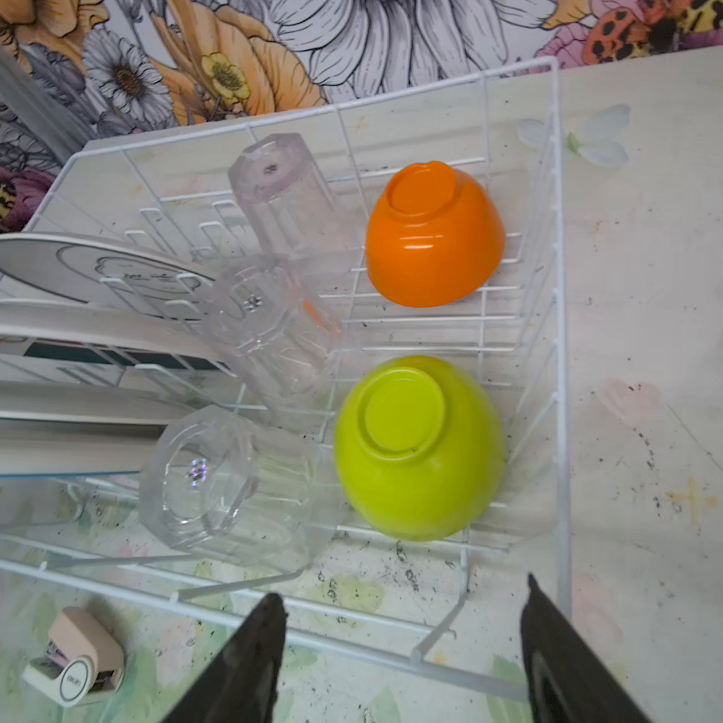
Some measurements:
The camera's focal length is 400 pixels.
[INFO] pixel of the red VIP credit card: Can't see any red VIP credit card
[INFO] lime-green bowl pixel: (417,450)
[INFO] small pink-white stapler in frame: True
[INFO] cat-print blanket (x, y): Not visible
